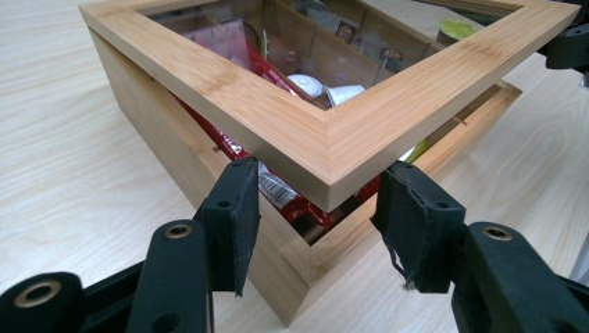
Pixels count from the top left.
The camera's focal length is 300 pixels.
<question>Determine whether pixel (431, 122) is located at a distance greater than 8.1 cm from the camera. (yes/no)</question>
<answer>Yes</answer>
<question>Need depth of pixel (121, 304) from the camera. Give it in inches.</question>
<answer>Approximately 2.4 in.</answer>
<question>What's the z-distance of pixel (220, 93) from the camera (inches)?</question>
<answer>Depth: 4.3 in.</answer>
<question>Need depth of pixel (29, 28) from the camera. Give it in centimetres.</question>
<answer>I'd estimate 32.2 cm.</answer>
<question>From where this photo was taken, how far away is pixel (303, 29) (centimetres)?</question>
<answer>It's about 25.8 cm away.</answer>
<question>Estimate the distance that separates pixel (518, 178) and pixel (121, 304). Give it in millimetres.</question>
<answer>Close to 320 mm.</answer>
